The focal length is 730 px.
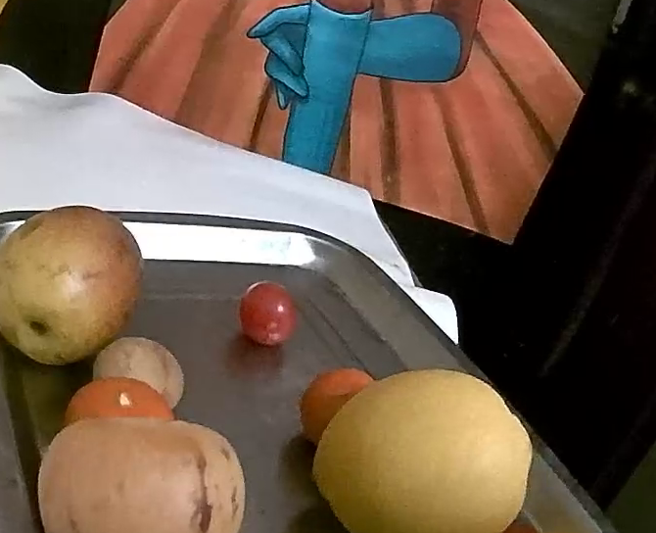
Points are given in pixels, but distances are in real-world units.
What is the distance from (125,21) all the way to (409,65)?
0.336 m

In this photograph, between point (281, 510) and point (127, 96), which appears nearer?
point (281, 510)

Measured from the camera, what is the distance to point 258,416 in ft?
0.823

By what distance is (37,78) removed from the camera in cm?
77.9

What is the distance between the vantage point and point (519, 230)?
1010mm

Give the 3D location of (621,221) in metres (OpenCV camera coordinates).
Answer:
(0.427, -0.081, 0.998)

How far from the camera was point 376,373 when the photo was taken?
30.4 cm

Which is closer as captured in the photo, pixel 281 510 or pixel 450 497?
pixel 450 497

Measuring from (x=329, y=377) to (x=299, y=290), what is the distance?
10.4 cm

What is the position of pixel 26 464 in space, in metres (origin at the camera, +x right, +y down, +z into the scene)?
(-0.081, 0.052, 0.178)

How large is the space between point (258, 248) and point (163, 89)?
52.4 cm

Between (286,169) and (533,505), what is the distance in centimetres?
37.6

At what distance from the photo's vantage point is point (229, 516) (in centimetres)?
14.5

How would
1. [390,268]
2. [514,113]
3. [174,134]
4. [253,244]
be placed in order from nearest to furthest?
1. [253,244]
2. [390,268]
3. [174,134]
4. [514,113]

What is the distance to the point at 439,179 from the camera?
37.39 inches

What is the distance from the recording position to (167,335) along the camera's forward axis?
277 mm

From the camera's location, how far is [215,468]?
148mm

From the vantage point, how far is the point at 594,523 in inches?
9.40

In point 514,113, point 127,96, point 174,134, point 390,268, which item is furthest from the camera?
point 514,113

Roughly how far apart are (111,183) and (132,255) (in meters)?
0.195

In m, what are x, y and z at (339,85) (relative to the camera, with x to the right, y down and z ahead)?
(0.019, -0.219, 0.863)

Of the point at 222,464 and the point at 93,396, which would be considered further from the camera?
the point at 93,396

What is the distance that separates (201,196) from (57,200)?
10.1cm
